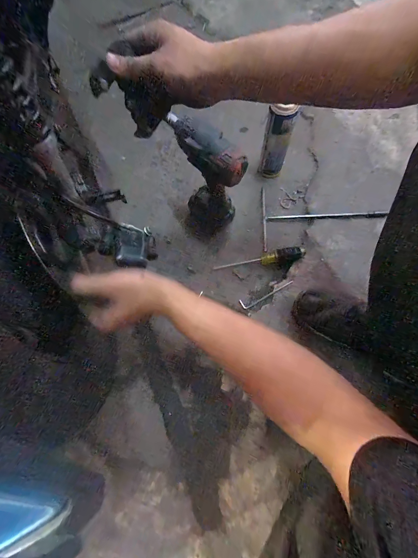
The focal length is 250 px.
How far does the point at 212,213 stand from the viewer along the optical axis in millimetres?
637

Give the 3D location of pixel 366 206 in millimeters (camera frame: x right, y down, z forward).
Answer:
(389, -182, 624)

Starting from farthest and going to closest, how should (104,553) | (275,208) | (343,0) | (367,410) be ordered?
1. (343,0)
2. (275,208)
3. (104,553)
4. (367,410)

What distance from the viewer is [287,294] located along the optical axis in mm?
577

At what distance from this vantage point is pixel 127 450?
1.616 feet

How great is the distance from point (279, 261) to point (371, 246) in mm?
211

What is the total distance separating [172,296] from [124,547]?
0.484m

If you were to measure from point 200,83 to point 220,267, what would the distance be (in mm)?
401

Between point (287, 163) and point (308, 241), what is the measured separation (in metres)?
0.234

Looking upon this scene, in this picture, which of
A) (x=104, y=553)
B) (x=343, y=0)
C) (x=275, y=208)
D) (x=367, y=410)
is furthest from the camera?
(x=343, y=0)

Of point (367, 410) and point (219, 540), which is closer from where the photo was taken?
point (367, 410)

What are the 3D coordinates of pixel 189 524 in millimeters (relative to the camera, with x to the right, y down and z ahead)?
(-36, 438, 453)

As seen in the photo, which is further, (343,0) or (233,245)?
(343,0)

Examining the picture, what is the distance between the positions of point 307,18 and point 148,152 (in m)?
0.707

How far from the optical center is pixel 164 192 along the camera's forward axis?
722mm

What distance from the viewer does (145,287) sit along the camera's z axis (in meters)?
0.278

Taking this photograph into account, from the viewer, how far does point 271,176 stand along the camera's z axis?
0.678 meters

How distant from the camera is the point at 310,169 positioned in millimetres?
692

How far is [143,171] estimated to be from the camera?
2.353ft

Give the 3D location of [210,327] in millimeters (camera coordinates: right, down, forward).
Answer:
(1, 54, 284)

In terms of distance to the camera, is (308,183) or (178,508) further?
(308,183)

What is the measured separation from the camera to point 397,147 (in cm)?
66.0

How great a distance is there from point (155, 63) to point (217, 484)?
2.146 ft
